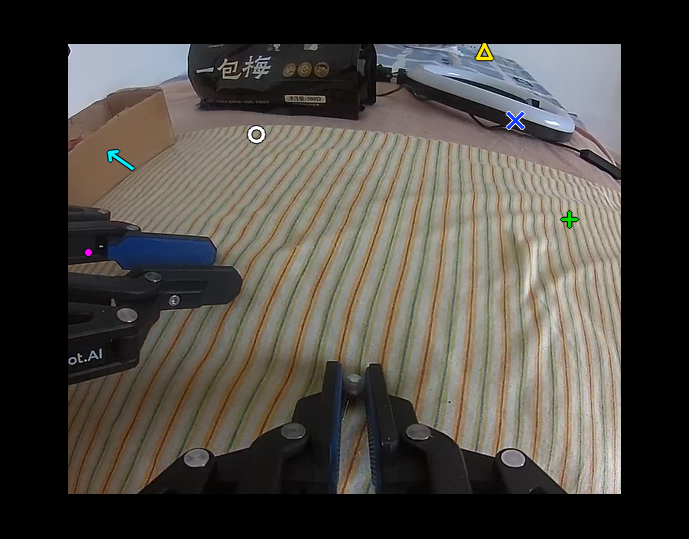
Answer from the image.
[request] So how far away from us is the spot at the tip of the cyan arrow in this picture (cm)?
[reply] 20.3 centimetres
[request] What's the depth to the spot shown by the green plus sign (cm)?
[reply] 18.7 centimetres
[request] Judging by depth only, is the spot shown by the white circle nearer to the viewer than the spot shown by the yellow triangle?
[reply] Yep
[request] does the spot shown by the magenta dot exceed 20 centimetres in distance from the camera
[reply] Nope
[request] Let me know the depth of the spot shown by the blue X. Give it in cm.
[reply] 27.9 centimetres
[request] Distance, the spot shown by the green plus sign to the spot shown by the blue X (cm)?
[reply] 15.9 centimetres
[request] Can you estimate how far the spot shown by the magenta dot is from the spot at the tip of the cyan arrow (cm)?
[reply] 15.9 centimetres
